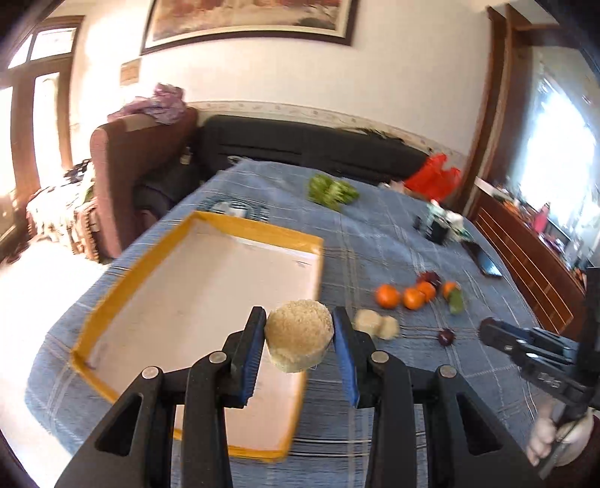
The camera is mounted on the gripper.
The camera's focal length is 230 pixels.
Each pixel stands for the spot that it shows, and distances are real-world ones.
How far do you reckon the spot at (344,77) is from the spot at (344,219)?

151 cm

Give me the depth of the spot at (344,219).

50 cm

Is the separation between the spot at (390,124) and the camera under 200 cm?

yes

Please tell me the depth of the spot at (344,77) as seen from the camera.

133 cm

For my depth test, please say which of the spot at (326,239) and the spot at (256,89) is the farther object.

the spot at (256,89)

